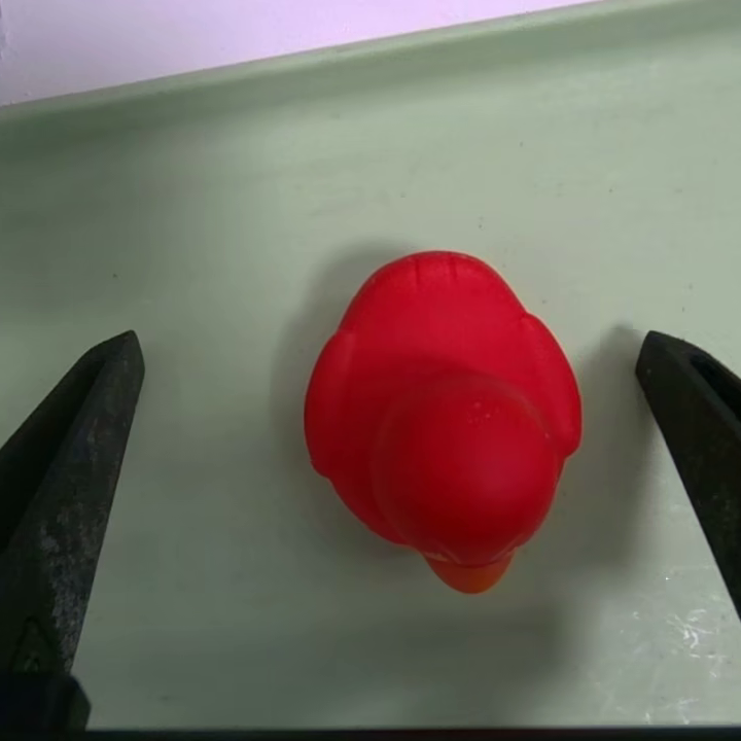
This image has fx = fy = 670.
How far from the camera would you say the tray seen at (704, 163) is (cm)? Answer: 13.0 cm
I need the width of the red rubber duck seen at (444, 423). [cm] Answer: 4.1 cm
